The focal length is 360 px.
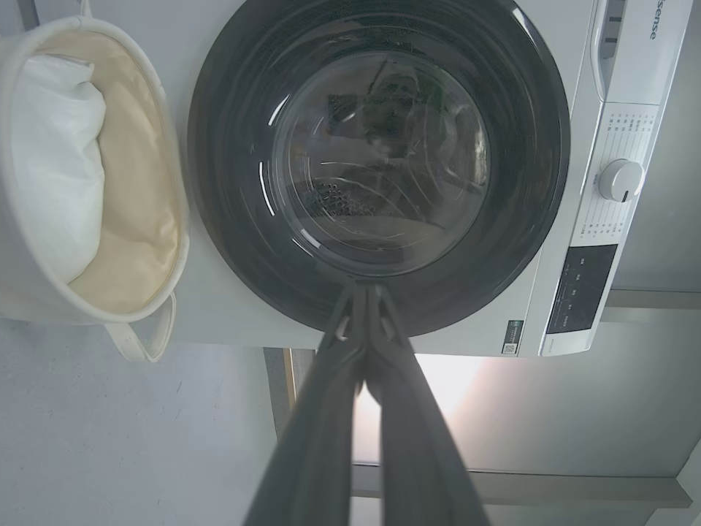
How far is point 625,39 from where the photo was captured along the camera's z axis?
36.3 cm

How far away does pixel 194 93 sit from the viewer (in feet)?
1.36

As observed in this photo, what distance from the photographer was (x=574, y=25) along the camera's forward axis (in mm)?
361

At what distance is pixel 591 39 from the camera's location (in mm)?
365
